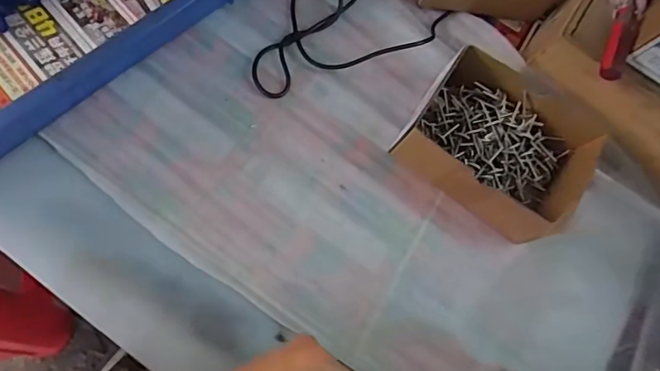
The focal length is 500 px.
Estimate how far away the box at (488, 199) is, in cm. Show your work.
Opposite edges: (424, 97), (581, 197)
Real span ~ 18.0 cm
Apparent span = sqrt((581 - 424)**2 + (197 - 97)**2) = 186 px
Distance = focal length * real span / apparent span = 500 * 18.0 / 186 = 48.4 cm
